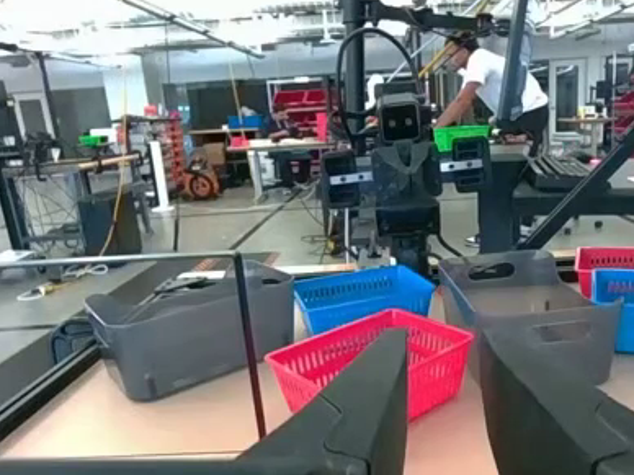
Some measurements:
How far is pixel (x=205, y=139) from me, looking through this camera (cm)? About 432.7 centimetres from the camera.
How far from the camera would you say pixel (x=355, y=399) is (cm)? 7.2 centimetres or so.
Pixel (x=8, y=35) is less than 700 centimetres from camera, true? Yes.
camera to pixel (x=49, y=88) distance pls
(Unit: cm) About 428.5 centimetres from the camera.
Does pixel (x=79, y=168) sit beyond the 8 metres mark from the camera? No.
